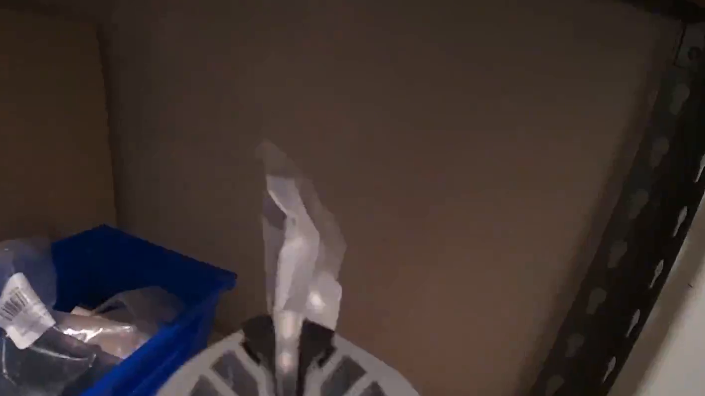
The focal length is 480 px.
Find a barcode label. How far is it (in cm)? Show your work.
Pixel: (23, 316)
Opposite edges: (2, 291), (40, 336)
Span in the image = sqrt((40 - 2)^2 + (336 - 291)^2) = 59 px
Actual span: about 2.7 cm
Distance from the camera = focal length * actual span / span in the image = 480 * 2.7 / 59 = 22.0 cm
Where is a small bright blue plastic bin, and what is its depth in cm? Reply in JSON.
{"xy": [102, 262], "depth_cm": 32.6}
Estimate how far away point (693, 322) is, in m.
0.326
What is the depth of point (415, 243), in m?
0.375
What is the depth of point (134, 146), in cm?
43.2
